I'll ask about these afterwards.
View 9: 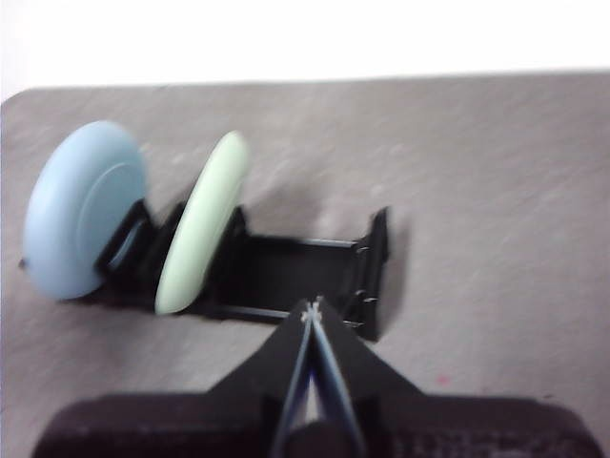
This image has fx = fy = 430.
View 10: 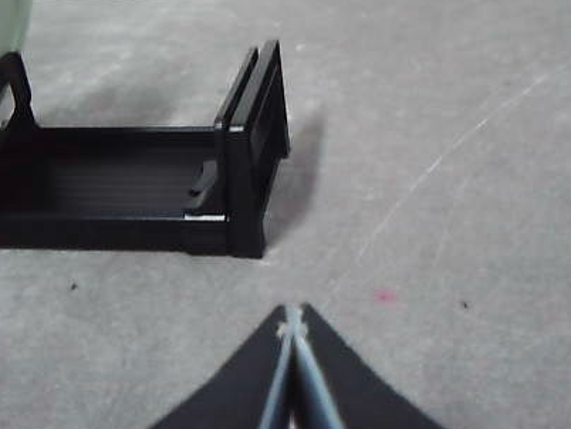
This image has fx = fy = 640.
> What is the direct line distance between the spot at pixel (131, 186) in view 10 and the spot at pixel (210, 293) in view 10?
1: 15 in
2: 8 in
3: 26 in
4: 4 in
4: 4 in
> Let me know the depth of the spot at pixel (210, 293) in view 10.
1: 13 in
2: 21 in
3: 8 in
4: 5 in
1: 13 in
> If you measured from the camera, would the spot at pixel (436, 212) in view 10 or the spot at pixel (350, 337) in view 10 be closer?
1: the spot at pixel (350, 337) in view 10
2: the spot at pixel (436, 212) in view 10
1: the spot at pixel (350, 337) in view 10
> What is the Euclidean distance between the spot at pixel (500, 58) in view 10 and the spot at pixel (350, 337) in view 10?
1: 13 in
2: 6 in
1: 13 in
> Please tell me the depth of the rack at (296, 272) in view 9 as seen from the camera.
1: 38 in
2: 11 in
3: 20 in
3: 20 in
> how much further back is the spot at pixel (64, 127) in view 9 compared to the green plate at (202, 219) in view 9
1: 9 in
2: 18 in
2: 18 in
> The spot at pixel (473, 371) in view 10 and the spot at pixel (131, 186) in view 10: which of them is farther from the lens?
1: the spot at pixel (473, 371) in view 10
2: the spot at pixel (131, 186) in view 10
2: the spot at pixel (131, 186) in view 10
